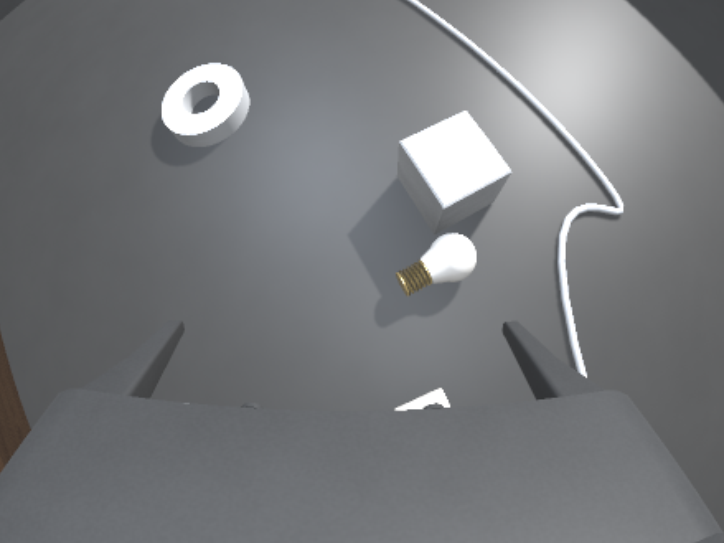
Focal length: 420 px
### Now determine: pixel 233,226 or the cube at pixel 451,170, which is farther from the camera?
pixel 233,226

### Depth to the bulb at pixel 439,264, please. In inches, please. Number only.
9.6

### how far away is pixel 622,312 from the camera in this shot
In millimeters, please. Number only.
255

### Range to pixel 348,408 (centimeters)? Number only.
25.2

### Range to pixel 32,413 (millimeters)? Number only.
257

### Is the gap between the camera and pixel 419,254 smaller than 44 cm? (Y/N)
Y

